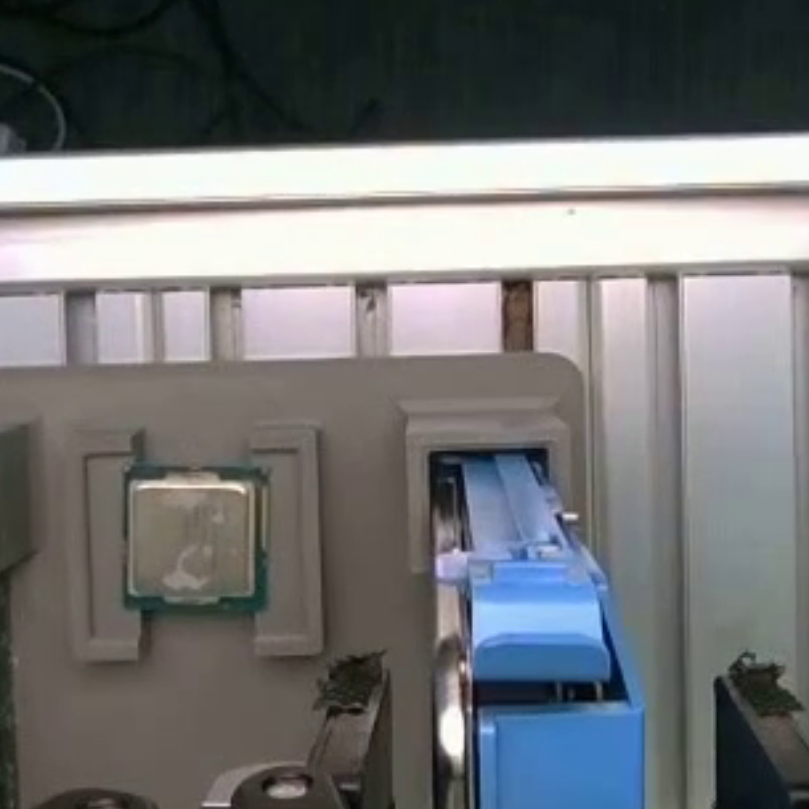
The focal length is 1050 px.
- the processor chip located at (192, 518) to the grey parts tray located at (144, 704) straight line: 2.2 inches.
- the processor chip located at (192, 518) width estimate: 1.4 inches.
- the processor chip located at (192, 518) depth value: 10.4 inches.
